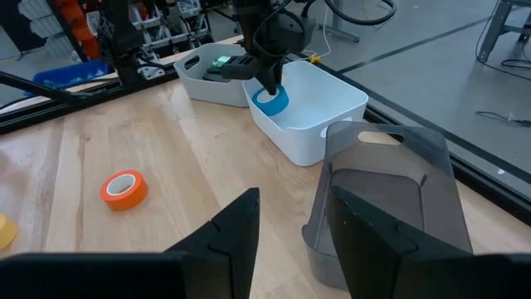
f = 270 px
(1) If a grasp were aimed at the exact centre of this view, on which side of the gripper would the orange tape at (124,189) be, right or left?
(A) left
(B) right
Solution: (A) left
(2) If this photo were flipped upside down, would the blue tape roll appear below the orange tape?
(A) yes
(B) no
Solution: (A) yes
(3) Sweeping your eyes right to left across the picture, which one do you see second, the orange tape or the blue tape roll?
(A) the orange tape
(B) the blue tape roll
Solution: (A) the orange tape
